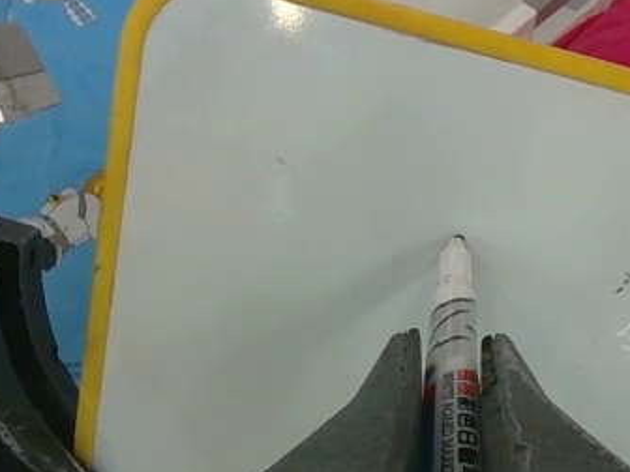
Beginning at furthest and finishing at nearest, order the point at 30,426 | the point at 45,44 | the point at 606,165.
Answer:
the point at 45,44, the point at 30,426, the point at 606,165

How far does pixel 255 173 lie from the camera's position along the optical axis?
0.707 ft

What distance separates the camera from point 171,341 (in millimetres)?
237

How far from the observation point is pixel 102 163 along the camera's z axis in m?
0.47

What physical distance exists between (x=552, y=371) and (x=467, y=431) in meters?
0.10

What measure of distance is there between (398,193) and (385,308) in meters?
0.03

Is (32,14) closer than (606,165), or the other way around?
(606,165)

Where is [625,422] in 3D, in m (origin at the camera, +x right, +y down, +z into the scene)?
(0.080, 0.049, 0.199)

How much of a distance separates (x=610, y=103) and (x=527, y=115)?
19 mm

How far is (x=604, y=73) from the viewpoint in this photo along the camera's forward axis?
0.589 ft

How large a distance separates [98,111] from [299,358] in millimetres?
312

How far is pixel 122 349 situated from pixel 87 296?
0.20 m

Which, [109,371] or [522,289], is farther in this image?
[109,371]

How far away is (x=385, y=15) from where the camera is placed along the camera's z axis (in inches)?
7.61

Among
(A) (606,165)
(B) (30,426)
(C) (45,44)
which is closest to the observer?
(A) (606,165)

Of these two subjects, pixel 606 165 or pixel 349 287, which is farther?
pixel 349 287

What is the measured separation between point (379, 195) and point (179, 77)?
0.191ft

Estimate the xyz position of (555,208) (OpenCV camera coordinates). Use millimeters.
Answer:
(59, -7, 191)

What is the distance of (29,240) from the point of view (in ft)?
0.84

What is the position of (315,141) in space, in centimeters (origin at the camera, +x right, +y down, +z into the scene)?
(0.1, -2.4, 20.8)

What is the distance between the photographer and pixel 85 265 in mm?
438

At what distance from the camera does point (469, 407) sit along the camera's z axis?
0.12 meters

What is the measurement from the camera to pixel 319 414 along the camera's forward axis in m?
0.23
